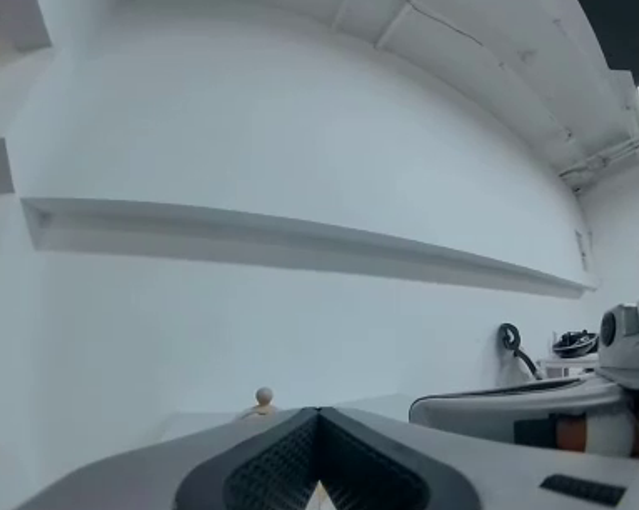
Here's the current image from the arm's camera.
the point at column 407, row 94 distance from viewpoint (centimetres): 157.3
which nearer the point at column 129, row 142 vs the point at column 364, row 197: point at column 129, row 142
depth of the point at column 324, row 317 (centimetres): 107.2
